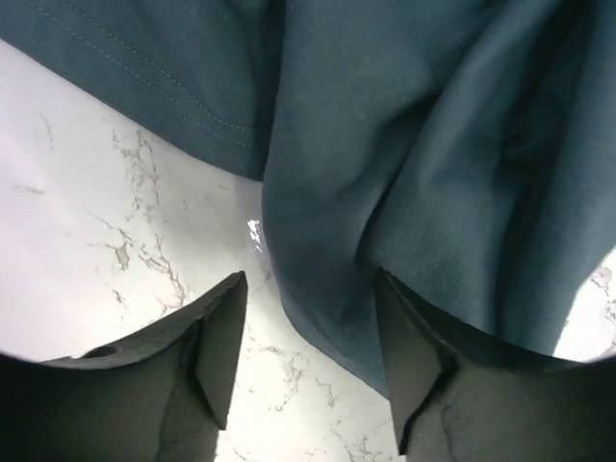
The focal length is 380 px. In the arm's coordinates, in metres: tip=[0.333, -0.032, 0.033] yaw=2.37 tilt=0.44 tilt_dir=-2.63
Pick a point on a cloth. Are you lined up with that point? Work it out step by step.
Cloth: pixel (428, 140)
Where the gripper would land: (309, 279)
Error right in the picture ~ 0.040 m
Error up in the picture ~ 0.054 m
Picture right, in the arm's axes = (cos(yaw), sin(yaw)) = (cos(2.37), sin(2.37)) = (-0.717, 0.697)
Picture up, in the arm's axes = (-sin(yaw), cos(yaw)) = (-0.697, -0.717)
Move = error right * picture right + error up * picture up = 0.040 * (-0.717, 0.697) + 0.054 * (-0.697, -0.717) = (-0.066, -0.011) m
Goal = tip + move = (0.333, -0.032) + (-0.066, -0.011) = (0.267, -0.043) m
Distance to move = sqrt((-0.066)**2 + (-0.011)**2) = 0.067 m
Lined up (within 0.02 m)? 0.067 >= 0.02, so no
